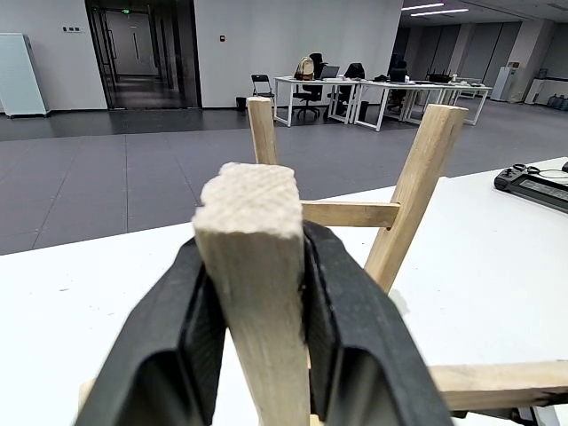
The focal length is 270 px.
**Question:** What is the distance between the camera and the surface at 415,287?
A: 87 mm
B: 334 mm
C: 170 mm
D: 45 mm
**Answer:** B

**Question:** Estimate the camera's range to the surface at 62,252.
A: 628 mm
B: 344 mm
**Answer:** B

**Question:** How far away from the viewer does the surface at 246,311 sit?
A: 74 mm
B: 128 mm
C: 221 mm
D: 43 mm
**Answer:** A

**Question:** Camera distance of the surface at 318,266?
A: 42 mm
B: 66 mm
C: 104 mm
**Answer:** B

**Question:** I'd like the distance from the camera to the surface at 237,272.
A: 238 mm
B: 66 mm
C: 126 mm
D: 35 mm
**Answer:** B

